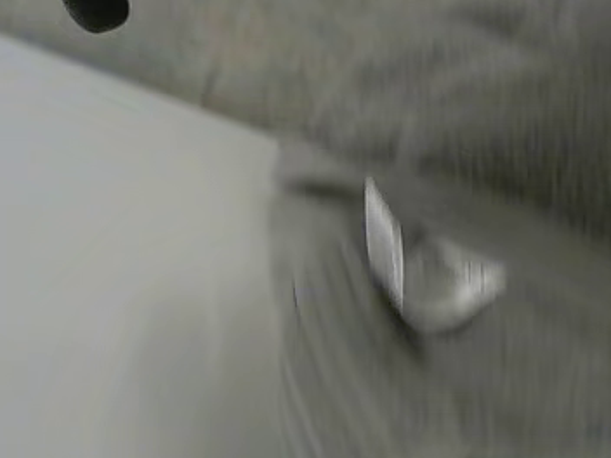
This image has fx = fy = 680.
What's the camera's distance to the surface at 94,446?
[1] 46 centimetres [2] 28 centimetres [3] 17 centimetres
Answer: [2] 28 centimetres
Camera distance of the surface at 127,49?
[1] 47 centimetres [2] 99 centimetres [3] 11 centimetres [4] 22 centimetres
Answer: [1] 47 centimetres
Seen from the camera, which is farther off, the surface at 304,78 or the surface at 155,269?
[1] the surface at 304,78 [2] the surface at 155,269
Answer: [1] the surface at 304,78
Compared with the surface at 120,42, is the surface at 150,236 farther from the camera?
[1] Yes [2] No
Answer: [2] No
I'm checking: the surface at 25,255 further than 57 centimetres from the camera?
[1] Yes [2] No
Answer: [2] No
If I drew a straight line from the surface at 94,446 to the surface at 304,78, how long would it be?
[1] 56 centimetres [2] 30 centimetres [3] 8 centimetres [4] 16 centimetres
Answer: [2] 30 centimetres
